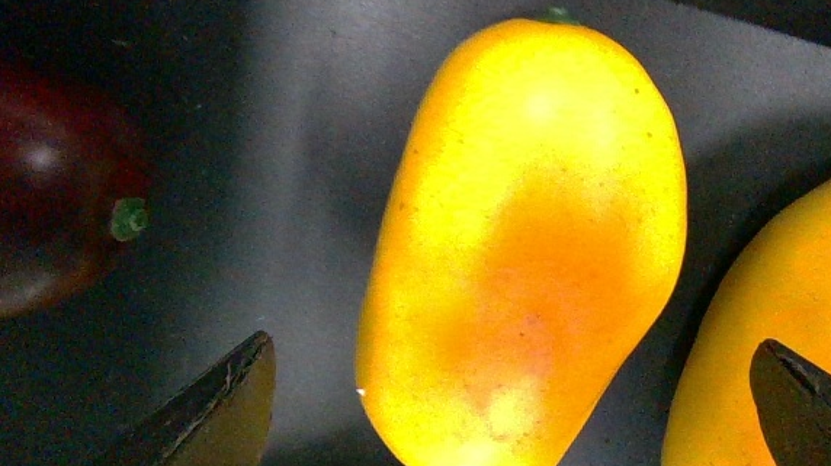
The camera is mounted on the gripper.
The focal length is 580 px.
Prompt: gripper has to go left to reach the dark red fruit at (51,206)? (Y/N)
Response: Y

Prompt: does the orange-yellow mango at (523,250) fall within 0.9 centimeters of gripper tips
(Y/N)
Response: N

Prompt: How far must the end effector move forward until its tips are level with the dark red fruit at (51,206) (cm)?
Response: 2.1 centimeters

